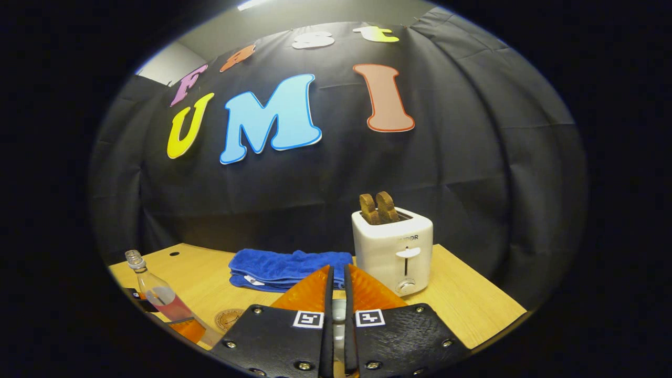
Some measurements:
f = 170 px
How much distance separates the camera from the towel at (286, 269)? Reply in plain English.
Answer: Relative to the camera, the towel at (286, 269) sits at a depth of 36.3cm.
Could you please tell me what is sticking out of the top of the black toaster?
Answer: The toaster is actually white, and two brown slices that look like toast are sticking out of it.
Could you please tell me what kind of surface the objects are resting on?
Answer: A light wooden tabletop.
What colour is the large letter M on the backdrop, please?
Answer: The large letter M is light blue with a darker blue edge.
